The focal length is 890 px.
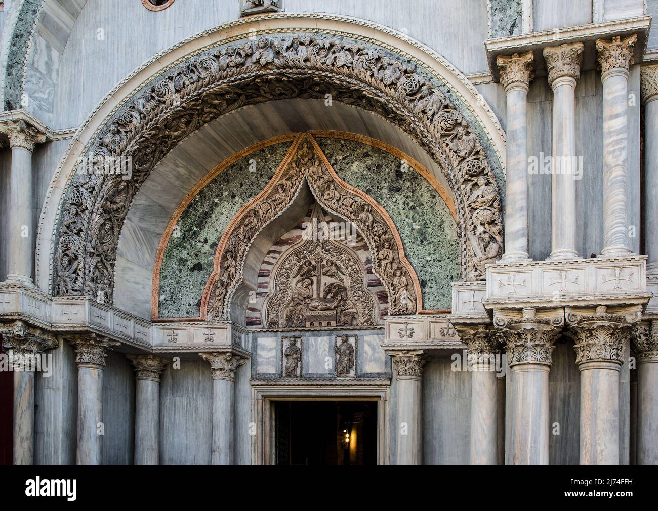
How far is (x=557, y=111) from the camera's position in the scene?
1134cm

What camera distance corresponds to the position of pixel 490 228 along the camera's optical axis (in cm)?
1177

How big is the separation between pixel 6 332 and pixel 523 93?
812 cm

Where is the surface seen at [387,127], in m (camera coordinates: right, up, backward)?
(0.91, 1.99, -13.80)

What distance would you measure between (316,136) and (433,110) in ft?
10.2

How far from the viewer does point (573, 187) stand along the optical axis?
11.1 m

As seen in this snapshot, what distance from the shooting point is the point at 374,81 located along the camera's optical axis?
13.0 m

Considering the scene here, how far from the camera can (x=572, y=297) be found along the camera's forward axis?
34.9ft

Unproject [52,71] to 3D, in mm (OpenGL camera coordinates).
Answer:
(-4592, 3068, -14805)

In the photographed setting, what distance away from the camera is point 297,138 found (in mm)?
15172

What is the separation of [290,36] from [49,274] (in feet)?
17.1

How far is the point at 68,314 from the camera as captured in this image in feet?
44.4

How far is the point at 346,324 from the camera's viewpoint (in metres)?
15.2

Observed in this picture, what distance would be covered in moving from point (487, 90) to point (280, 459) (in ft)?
23.9

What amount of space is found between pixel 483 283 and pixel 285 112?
488 cm

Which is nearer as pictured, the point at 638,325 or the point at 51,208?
the point at 638,325

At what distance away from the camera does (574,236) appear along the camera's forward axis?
1103 cm

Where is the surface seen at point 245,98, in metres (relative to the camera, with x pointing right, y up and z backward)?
(-1.34, 2.51, -14.28)

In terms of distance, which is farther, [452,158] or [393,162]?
[393,162]

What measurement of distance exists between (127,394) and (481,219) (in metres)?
7.03

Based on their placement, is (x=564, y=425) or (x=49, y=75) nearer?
(x=564, y=425)
